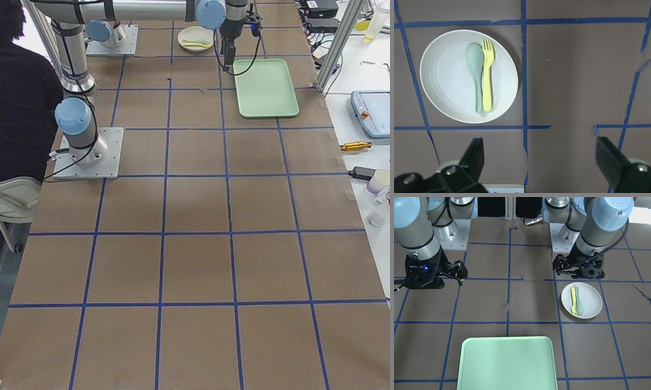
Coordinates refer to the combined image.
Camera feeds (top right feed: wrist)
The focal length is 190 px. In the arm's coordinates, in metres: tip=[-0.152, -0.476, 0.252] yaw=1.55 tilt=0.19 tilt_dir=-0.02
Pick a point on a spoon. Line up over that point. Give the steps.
Spoon: pixel (476, 72)
Going straight down, the gripper lands at: (533, 67)
Offset right in the image: about -0.117 m
Offset up in the image: about -0.002 m
Image right, in the arm's axes = (cos(yaw), sin(yaw)) = (cos(1.55), sin(1.55)) = (0.021, 1.000)
Image up, in the arm's axes = (-sin(yaw), cos(yaw)) = (-1.000, 0.021)
Move = offset right * image right + offset up * image up = -0.117 * (0.021, 1.000) + (-0.002) * (-1.000, 0.021) = (0.000, -0.117) m
Goal = tip + move = (-0.152, -0.476) + (0.000, -0.117) = (-0.152, -0.593) m
Distance to move = sqrt(0.000^2 + (-0.117)^2) = 0.117 m
Lined up to begin with (within 0.02 m)? 0.117 >= 0.02, so no
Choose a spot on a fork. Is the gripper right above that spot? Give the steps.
Fork: pixel (487, 80)
Going straight down, the gripper lands at: (533, 67)
Offset right in the image: about -0.096 m
Offset up in the image: about -0.023 m
Image right, in the arm's axes = (cos(yaw), sin(yaw)) = (cos(1.55), sin(1.55)) = (0.021, 1.000)
Image up, in the arm's axes = (-sin(yaw), cos(yaw)) = (-1.000, 0.021)
Move = offset right * image right + offset up * image up = -0.096 * (0.021, 1.000) + (-0.023) * (-1.000, 0.021) = (0.021, -0.096) m
Goal = tip + move = (-0.152, -0.476) + (0.021, -0.096) = (-0.131, -0.572) m
Distance to move = sqrt(0.021^2 + (-0.096)^2) = 0.098 m
Lined up (within 0.02 m)? 0.098 >= 0.02, so no
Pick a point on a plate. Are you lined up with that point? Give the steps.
Plate: pixel (446, 84)
Going straight down, the gripper lands at: (533, 67)
Offset right in the image: about -0.188 m
Offset up in the image: about -0.033 m
Image right, in the arm's axes = (cos(yaw), sin(yaw)) = (cos(1.55), sin(1.55)) = (0.021, 1.000)
Image up, in the arm's axes = (-sin(yaw), cos(yaw)) = (-1.000, 0.021)
Move = offset right * image right + offset up * image up = -0.188 * (0.021, 1.000) + (-0.033) * (-1.000, 0.021) = (0.029, -0.189) m
Goal = tip + move = (-0.152, -0.476) + (0.029, -0.189) = (-0.123, -0.665) m
Distance to move = sqrt(0.029^2 + (-0.189)^2) = 0.191 m
Lined up (within 0.02 m)? 0.191 >= 0.02, so no
